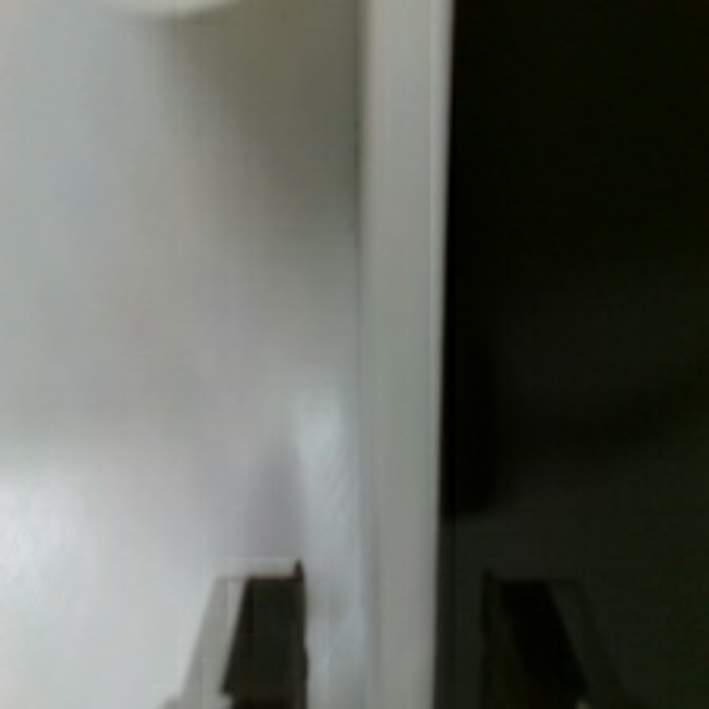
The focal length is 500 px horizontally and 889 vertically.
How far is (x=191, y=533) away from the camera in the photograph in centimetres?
8.9

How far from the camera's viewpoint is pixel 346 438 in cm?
8.9

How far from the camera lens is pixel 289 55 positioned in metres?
0.07

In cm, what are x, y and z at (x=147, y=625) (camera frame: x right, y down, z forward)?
(-3.9, 2.9, 9.3)

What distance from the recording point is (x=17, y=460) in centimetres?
8.3

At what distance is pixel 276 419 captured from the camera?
86 millimetres

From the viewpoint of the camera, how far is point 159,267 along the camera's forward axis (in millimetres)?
78

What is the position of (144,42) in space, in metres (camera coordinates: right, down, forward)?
(-0.030, -0.024, 0.069)

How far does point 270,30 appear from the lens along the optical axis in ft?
0.23

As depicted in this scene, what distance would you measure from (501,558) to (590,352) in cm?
2.8

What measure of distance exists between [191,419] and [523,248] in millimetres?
59

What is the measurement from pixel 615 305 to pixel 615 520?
2.7 centimetres

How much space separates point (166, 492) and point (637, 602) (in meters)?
0.10

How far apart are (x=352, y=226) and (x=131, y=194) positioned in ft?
0.11

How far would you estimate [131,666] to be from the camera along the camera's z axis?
9.4 centimetres

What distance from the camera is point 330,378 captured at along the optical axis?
0.09 m

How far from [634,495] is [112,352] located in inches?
3.83

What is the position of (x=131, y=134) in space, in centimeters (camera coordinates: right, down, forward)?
(-3.3, -1.7, 7.2)
